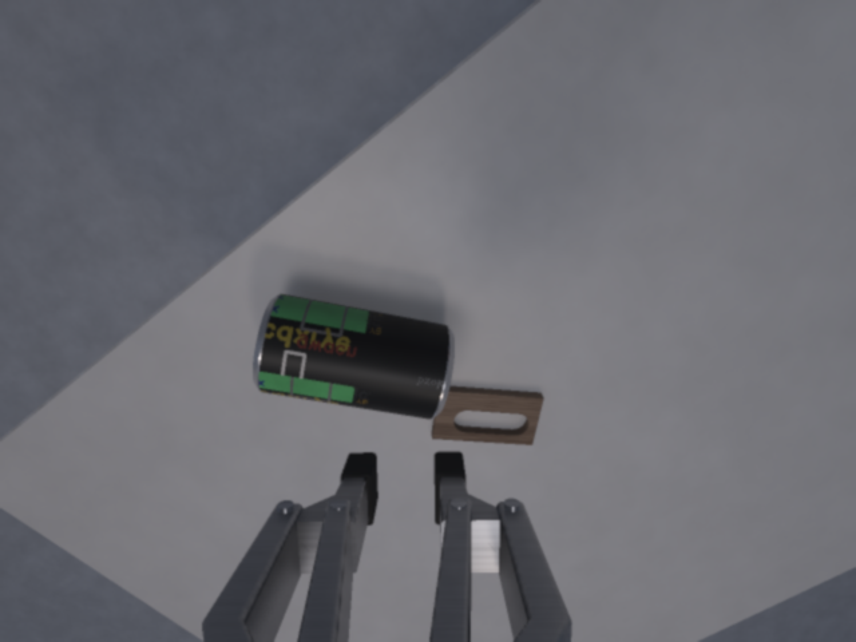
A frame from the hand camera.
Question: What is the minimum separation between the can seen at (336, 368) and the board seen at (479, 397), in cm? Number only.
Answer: 1.0

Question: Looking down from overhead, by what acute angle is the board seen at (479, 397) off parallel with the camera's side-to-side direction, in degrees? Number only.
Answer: 7

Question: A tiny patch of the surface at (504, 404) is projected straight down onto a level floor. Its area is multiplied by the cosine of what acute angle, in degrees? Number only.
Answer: 0

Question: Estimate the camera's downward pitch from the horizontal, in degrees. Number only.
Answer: 67

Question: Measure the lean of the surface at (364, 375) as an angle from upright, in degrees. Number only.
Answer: 80

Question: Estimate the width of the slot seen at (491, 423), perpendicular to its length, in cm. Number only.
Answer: 2.1

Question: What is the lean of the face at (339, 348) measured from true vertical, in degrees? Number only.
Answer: 56

